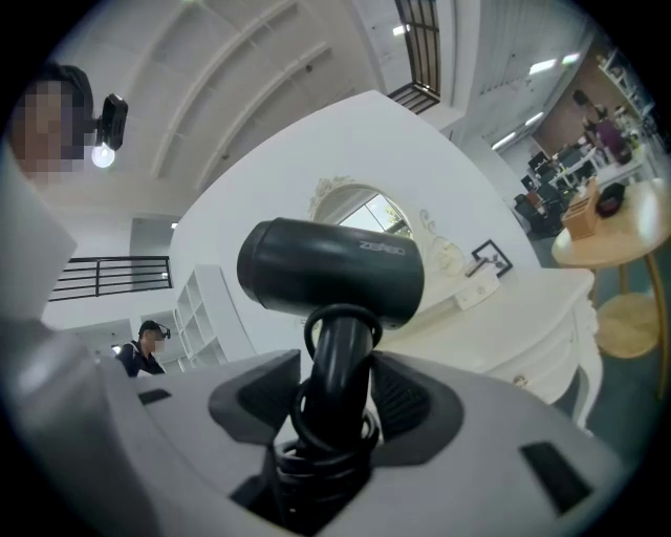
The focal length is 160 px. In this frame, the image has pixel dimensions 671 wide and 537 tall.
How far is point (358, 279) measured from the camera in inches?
3.96

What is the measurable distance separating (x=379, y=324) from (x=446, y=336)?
0.465m

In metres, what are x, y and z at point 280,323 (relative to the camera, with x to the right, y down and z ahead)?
(-0.388, 0.371, 1.032)

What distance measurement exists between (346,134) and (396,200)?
1.700 feet

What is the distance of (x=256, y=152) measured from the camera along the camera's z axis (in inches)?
42.44

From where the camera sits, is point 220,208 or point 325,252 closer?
point 325,252

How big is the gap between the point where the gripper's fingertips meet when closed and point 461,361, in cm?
38.9

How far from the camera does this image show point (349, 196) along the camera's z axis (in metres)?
0.784

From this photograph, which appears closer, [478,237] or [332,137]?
[478,237]

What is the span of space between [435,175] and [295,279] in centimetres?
80.5

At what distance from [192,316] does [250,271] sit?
69.80 inches

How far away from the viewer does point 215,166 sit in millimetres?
3156

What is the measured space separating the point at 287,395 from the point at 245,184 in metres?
1.503

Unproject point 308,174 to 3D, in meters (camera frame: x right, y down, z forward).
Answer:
(-0.164, -0.563, 0.847)

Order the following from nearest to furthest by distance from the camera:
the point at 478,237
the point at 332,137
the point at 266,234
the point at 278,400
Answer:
the point at 278,400 → the point at 266,234 → the point at 478,237 → the point at 332,137

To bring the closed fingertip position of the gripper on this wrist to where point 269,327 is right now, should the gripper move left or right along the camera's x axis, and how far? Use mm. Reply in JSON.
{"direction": "left", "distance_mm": 480}

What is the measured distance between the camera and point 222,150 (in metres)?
3.059

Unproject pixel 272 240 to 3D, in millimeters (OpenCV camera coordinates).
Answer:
(-45, -20, 105)

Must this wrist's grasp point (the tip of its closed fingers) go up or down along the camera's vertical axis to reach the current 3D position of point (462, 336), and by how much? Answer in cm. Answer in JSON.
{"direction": "down", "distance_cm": 12.9}

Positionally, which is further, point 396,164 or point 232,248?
point 232,248

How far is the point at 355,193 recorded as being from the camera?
2.529 ft

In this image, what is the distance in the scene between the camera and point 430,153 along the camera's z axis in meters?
0.590

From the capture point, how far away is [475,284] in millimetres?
436

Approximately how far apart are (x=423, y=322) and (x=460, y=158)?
0.779 metres

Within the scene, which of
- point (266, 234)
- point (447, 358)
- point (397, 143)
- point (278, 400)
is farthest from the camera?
point (397, 143)

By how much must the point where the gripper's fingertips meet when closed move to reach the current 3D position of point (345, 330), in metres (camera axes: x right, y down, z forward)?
(0.013, -0.015, -0.010)

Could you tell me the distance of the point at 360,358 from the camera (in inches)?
3.59
